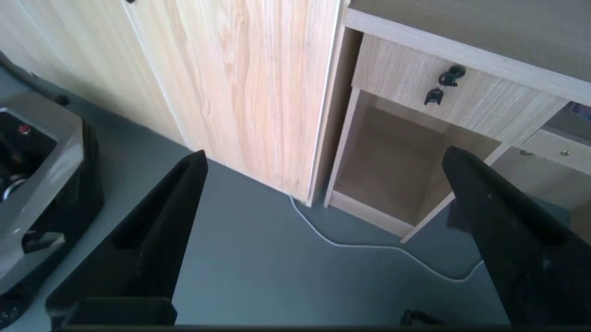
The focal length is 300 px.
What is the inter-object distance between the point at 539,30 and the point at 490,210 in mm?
467

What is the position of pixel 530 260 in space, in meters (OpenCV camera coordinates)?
(0.064, 0.024, 0.083)

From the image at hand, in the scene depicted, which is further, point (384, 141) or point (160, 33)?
point (384, 141)

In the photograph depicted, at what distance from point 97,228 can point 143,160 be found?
294mm

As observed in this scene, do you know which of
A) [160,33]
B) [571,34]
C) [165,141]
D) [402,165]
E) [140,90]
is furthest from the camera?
[165,141]

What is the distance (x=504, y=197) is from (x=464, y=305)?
40.36 inches

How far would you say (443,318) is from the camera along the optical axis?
90.7 centimetres

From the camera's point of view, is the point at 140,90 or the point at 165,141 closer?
the point at 140,90

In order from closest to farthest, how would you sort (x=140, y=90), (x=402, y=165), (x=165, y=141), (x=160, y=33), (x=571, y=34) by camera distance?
(x=571, y=34)
(x=160, y=33)
(x=140, y=90)
(x=402, y=165)
(x=165, y=141)

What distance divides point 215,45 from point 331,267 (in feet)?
2.369

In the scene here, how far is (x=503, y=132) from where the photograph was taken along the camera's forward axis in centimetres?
49.2

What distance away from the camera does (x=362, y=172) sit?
3.190 ft

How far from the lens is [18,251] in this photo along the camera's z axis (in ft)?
2.538

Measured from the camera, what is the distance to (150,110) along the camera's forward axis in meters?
0.936

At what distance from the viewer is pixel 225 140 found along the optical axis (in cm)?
85.3

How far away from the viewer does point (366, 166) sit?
985 mm

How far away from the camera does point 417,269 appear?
38.30 inches

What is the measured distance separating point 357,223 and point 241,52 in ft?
2.286

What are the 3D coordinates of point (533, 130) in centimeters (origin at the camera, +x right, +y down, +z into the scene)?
(36.8, -6.9, 46.9)

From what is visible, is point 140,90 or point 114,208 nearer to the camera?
point 140,90

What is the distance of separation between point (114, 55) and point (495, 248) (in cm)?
93.1

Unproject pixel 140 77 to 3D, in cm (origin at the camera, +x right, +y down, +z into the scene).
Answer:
(-42.0, -26.0, 79.5)

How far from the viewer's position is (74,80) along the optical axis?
105.0 cm
